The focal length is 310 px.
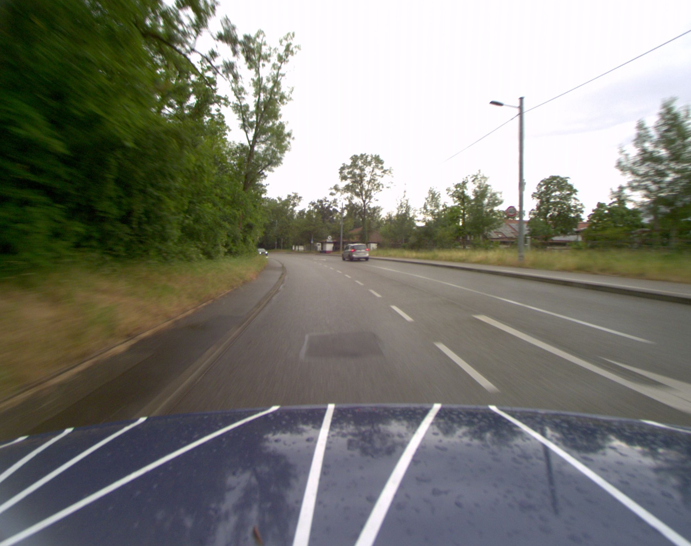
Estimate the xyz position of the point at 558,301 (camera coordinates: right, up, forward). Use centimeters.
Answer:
(543, -69, 840)

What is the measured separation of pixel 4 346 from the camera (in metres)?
3.57

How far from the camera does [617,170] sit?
15.8m

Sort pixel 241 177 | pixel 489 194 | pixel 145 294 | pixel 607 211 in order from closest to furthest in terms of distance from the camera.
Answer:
pixel 145 294, pixel 241 177, pixel 489 194, pixel 607 211

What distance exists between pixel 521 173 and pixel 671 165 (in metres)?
6.51

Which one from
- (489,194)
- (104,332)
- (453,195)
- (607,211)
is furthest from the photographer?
(453,195)

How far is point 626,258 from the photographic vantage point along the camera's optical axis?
507 inches

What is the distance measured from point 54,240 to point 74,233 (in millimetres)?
341

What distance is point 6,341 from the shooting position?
370cm

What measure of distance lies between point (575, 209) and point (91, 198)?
2407 inches

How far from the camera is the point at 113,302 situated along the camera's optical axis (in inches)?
227

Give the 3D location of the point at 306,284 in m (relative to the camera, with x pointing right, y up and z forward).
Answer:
(-1.74, -0.48, 13.72)

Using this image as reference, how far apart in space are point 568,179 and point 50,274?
219 ft

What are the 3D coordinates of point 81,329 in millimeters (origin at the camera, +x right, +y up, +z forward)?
(-3627, -759, 4227)

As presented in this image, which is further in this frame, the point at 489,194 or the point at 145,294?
the point at 489,194

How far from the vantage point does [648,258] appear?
44.1ft

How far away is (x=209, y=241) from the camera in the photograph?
14074 mm

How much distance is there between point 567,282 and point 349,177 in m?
40.7

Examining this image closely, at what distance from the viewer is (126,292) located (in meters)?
6.81

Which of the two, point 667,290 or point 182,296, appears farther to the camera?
point 667,290

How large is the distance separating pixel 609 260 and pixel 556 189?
174 feet

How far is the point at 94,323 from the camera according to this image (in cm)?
427
